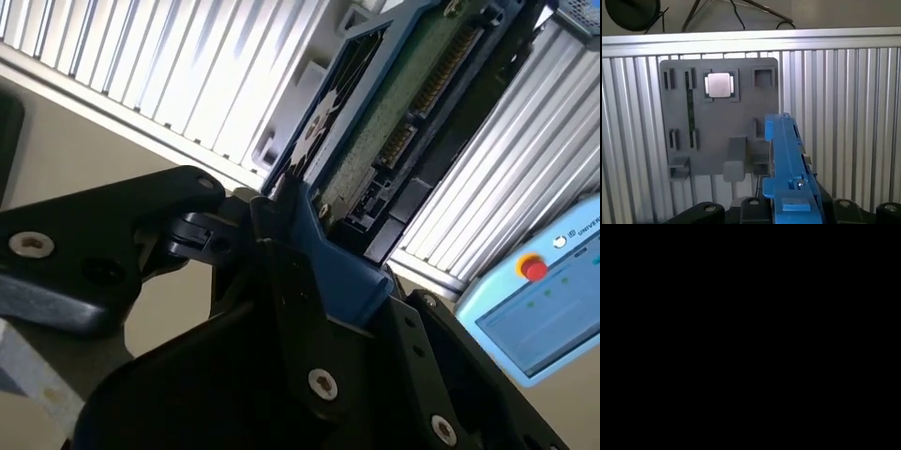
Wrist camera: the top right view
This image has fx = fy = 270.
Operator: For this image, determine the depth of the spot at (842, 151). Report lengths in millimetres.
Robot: Roughly 504 mm.
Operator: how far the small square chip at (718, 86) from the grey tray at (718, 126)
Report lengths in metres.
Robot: They're about 0.074 m apart.
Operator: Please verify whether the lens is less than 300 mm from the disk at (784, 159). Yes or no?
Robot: Yes.
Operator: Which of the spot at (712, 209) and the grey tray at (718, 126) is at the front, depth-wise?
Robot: The spot at (712, 209) is the nearer one.
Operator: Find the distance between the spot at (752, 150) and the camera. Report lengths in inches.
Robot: Close to 19.4 in.
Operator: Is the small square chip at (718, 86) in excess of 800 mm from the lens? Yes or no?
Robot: No.
